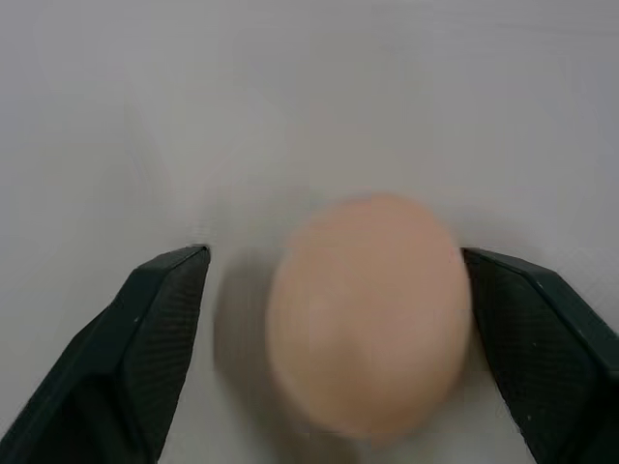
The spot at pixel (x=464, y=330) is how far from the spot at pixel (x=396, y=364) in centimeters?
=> I'd say 1.9 cm.
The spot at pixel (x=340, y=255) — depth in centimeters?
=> I'd say 7.4 cm.
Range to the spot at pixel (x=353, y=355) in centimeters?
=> The depth is 6.7 cm.
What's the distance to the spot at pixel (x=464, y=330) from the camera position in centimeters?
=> Maybe 7.7 cm.
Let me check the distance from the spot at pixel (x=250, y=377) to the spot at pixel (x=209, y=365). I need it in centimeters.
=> 1.1 cm or so.
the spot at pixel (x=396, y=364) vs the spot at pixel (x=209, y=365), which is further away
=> That would be the spot at pixel (x=209, y=365).
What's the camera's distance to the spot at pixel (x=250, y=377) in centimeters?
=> Approximately 9.1 cm.
